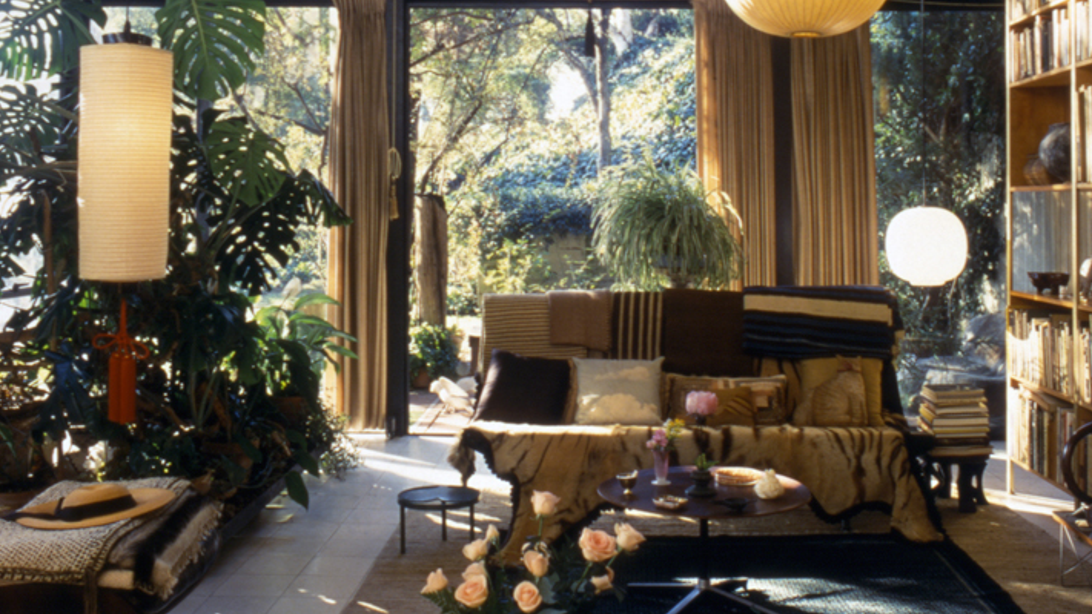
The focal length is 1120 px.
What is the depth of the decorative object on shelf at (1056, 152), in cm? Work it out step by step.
Opposite edges: (1054, 123), (1054, 182)
True size ≈ 27.0 cm
Apparent size = 182 − 123 = 59 px
Distance from the camera = focal length × true size / apparent size = 1120 × 27.0 / 59 = 512.5 cm
